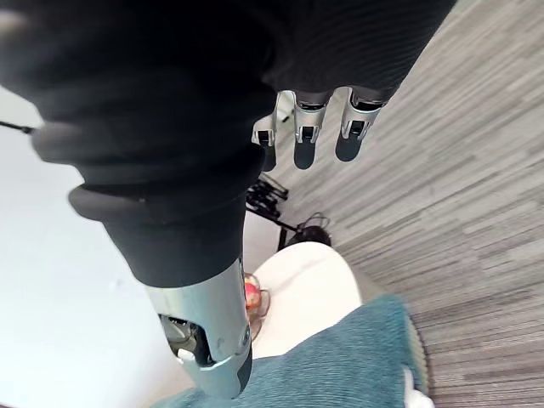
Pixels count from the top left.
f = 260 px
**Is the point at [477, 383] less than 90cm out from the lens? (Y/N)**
Y

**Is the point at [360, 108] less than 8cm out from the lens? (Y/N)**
N

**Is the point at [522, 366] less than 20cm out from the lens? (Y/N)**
N

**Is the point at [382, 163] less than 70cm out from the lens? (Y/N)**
N

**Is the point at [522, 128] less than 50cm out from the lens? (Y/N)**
N

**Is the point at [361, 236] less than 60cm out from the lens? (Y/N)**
N

